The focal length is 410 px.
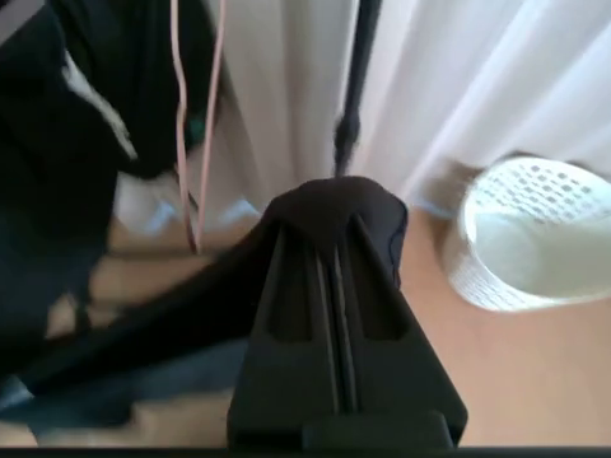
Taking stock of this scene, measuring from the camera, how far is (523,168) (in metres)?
1.086

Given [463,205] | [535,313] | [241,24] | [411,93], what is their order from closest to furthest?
[241,24] < [411,93] < [463,205] < [535,313]

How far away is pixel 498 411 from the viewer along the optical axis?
1154 mm

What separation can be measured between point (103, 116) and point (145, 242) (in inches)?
34.35

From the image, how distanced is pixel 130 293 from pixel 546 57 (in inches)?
47.71

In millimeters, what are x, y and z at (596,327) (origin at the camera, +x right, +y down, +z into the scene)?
(854, 290, 1238)

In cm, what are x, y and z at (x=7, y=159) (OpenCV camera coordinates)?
(-33.6, -7.8, 44.6)

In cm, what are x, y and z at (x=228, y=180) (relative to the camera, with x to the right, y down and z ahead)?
(-21.7, -13.8, 115.3)

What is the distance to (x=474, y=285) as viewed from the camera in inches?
43.94

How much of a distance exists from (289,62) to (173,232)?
79.1 cm

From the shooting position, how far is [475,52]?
630mm

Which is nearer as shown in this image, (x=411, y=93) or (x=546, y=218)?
(x=411, y=93)

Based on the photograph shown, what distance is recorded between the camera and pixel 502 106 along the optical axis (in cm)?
81.4

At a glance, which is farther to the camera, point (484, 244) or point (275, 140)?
point (484, 244)

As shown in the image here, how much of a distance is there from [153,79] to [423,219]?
3.308 ft

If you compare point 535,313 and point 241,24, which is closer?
point 241,24

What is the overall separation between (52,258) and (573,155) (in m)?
1.140

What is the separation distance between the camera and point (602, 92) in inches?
30.73

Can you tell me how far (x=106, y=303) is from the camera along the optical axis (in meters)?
1.257

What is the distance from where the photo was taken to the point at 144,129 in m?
0.595

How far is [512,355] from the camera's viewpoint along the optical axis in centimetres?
120.6

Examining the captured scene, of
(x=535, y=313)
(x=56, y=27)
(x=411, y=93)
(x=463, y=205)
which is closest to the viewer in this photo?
(x=56, y=27)

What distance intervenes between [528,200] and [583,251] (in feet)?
0.636
